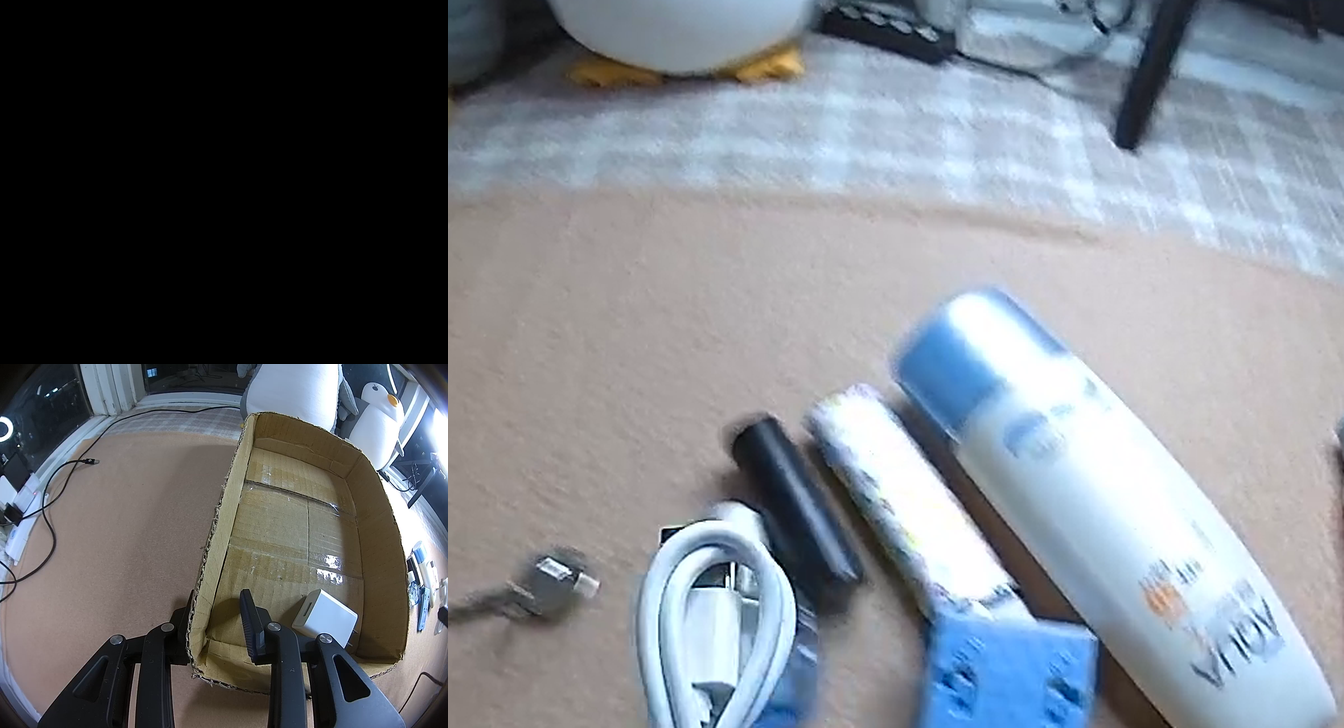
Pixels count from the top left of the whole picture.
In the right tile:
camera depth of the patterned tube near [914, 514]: 201mm
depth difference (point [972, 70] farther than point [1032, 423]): 168mm
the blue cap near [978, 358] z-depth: 213mm
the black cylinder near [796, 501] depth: 197mm
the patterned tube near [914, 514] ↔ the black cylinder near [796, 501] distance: 30mm
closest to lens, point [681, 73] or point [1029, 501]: Point [1029, 501]
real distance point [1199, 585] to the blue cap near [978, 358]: 79mm
